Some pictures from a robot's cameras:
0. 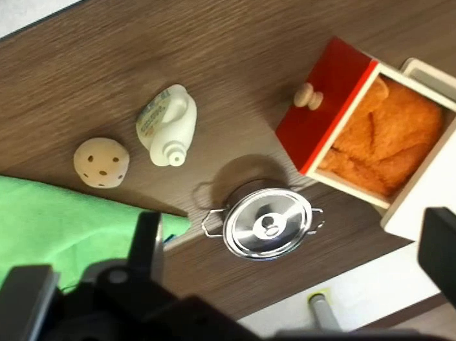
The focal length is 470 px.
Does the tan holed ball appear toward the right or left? left
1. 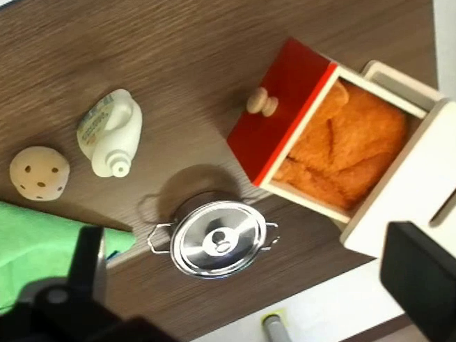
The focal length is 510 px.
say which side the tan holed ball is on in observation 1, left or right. left
